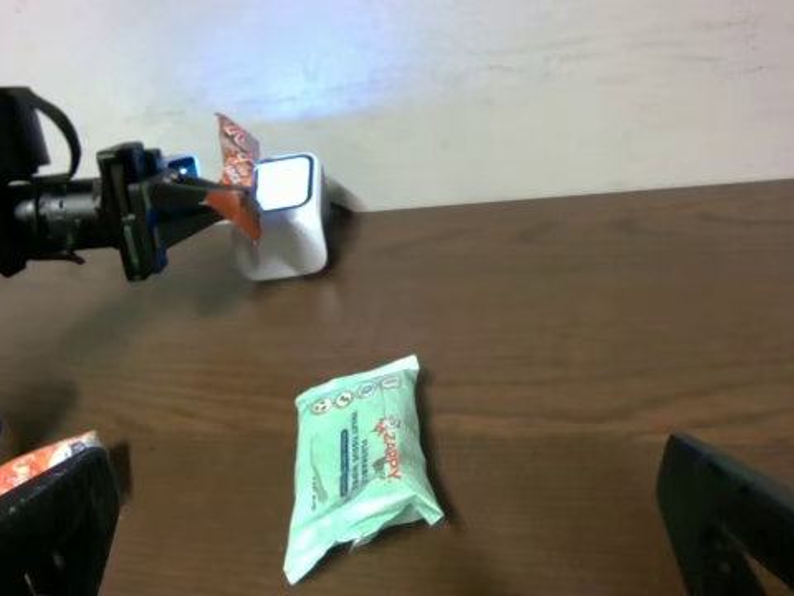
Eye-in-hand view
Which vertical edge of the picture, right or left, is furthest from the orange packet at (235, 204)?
right

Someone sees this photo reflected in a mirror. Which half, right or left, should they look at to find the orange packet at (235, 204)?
right

